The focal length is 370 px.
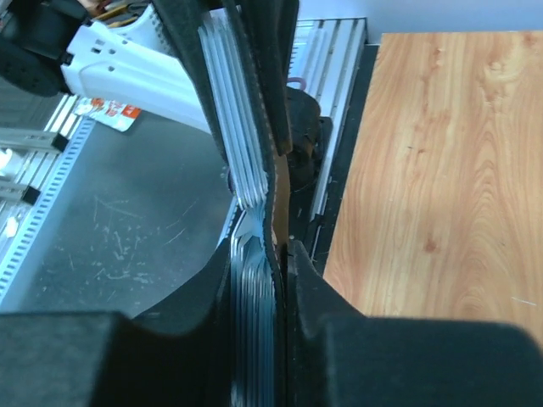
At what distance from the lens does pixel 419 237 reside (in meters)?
0.43

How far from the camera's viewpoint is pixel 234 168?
110 mm

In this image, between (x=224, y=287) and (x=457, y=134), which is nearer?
(x=224, y=287)

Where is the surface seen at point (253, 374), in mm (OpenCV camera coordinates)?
(-5, 50, 106)

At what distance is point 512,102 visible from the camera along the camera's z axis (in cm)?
46.4

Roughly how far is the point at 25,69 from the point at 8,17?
42 mm

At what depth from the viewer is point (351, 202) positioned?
473mm

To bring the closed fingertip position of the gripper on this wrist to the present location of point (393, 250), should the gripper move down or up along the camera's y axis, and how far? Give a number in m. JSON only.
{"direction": "down", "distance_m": 0.037}

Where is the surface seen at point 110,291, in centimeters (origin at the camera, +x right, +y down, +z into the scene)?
(-22.7, 12.4, 52.2)

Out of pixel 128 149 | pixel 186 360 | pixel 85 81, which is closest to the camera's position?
pixel 186 360

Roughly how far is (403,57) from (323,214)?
0.28 metres

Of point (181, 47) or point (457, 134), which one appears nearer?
point (181, 47)

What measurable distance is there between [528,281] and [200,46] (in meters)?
0.41

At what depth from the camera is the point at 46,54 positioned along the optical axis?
334mm

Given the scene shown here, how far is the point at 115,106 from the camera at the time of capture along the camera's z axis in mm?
681

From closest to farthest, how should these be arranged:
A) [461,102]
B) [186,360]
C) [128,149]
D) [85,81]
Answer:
[186,360] < [85,81] < [461,102] < [128,149]

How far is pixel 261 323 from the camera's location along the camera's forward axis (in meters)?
0.11

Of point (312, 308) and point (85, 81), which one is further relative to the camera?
point (85, 81)

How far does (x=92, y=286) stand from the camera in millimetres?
536

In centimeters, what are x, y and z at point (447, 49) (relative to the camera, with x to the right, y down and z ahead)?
(26.1, -22.8, 52.8)

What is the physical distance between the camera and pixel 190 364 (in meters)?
0.06

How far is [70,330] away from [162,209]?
1.784ft

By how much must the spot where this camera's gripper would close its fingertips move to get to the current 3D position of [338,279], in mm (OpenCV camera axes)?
(82, 72, 287)

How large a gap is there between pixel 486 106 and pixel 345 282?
0.986ft

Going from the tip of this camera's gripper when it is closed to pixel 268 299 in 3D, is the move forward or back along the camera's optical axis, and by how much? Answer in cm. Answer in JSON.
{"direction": "back", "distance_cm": 4.2}

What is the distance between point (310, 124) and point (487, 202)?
23.0 centimetres

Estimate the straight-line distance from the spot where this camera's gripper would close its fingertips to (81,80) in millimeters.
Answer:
307
